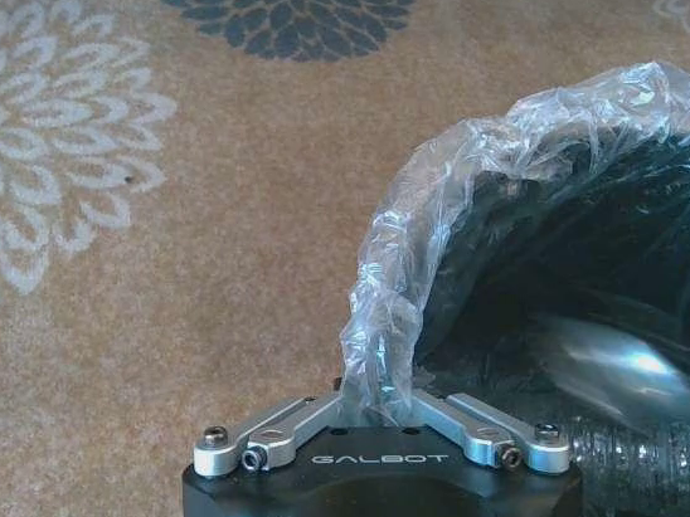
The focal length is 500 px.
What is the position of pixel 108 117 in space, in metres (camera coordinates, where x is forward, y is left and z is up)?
(0.537, 0.257, 0.153)

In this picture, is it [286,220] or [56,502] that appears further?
[286,220]

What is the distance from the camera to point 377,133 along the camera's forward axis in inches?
23.64

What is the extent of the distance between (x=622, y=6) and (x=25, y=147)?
90.5 centimetres

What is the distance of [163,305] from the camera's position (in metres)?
0.454

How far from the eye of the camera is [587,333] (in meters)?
0.236

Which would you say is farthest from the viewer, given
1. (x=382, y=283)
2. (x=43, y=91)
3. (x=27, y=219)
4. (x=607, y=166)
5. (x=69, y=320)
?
(x=43, y=91)

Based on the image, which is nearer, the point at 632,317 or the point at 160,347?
the point at 632,317

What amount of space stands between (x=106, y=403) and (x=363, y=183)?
339mm

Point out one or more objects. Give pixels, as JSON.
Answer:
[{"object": "clear ribbed plastic bottle", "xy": [640, 447]}]

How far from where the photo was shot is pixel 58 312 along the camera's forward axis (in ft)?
1.420

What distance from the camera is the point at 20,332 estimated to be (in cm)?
41.8

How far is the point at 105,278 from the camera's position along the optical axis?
0.455 meters

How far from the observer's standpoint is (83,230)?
472 mm

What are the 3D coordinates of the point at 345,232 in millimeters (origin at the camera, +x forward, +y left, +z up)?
(528, -1, 28)

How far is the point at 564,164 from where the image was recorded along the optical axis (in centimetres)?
18.7

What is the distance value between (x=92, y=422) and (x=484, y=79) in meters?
0.617

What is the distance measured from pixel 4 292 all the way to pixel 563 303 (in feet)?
1.476
